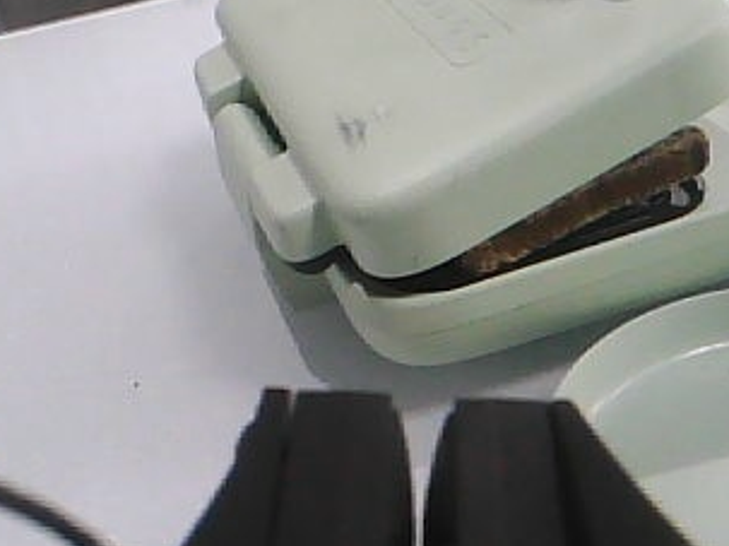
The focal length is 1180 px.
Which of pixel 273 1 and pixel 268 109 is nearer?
pixel 268 109

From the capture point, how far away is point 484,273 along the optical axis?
0.42 metres

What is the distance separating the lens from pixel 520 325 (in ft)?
1.42

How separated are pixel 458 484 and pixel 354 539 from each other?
1.3cm

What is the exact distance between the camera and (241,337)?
1.690ft

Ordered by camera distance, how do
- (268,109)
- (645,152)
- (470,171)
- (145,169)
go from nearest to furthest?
1. (470,171)
2. (645,152)
3. (268,109)
4. (145,169)

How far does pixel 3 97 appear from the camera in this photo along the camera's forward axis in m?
0.78

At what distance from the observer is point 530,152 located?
0.40m

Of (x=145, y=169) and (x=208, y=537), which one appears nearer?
(x=208, y=537)

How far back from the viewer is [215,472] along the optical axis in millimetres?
447

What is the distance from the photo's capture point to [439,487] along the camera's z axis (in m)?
0.10

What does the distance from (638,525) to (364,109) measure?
36.5 cm

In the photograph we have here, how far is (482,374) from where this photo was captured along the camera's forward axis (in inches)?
18.33

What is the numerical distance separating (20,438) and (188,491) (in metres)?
0.08

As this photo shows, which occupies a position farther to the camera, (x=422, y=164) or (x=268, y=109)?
(x=268, y=109)

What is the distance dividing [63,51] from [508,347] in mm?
488

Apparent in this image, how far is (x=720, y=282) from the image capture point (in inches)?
18.77

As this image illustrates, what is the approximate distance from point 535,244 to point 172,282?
0.668 feet

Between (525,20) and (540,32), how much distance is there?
0.01 m

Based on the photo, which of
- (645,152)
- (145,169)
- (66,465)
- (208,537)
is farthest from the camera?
(145,169)

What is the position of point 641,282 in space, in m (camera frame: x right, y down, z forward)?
(0.105, 0.004, 0.442)

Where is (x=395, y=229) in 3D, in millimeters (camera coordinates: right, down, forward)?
(11, -15, 401)

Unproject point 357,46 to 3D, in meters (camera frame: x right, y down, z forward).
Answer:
(-0.003, -0.094, 0.485)
